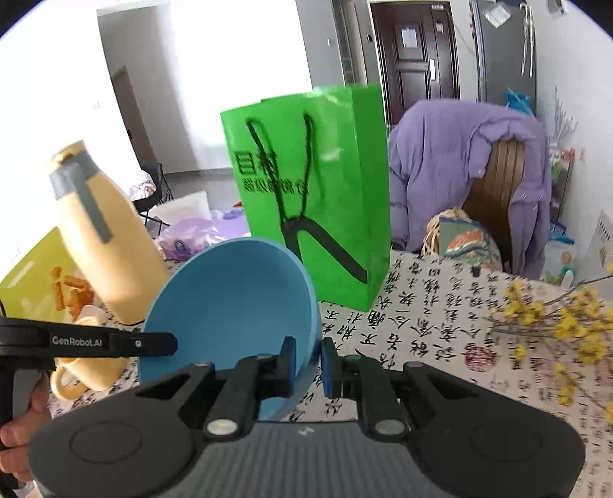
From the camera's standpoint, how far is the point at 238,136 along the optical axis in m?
0.297

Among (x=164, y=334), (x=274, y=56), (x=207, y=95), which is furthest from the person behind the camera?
(x=207, y=95)

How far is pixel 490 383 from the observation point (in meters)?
0.258

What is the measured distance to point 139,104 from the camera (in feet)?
9.952

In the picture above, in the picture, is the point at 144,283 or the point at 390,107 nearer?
the point at 144,283

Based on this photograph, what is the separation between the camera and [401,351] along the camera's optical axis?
1.051ft

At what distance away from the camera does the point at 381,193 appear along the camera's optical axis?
316 millimetres

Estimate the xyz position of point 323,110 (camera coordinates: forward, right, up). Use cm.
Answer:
(23.2, 1.5, 15.4)

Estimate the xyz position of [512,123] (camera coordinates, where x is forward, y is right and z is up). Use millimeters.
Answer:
(583, 602, 449)

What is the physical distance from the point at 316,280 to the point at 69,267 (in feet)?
1.590

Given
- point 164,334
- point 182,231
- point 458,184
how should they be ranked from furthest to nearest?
1. point 458,184
2. point 182,231
3. point 164,334

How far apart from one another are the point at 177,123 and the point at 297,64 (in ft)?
6.296

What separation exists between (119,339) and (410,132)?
36.35 inches

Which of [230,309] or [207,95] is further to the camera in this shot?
[207,95]

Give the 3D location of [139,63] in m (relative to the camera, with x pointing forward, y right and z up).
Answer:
(2.520, -2.282, 2.892)

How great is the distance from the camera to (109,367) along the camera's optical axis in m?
0.333

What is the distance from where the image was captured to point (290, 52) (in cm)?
193.8

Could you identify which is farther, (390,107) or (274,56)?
(390,107)

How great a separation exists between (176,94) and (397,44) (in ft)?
10.532

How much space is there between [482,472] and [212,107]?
3.462m

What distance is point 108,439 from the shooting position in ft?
0.138

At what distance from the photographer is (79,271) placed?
441mm

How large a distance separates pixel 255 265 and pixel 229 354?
71 mm
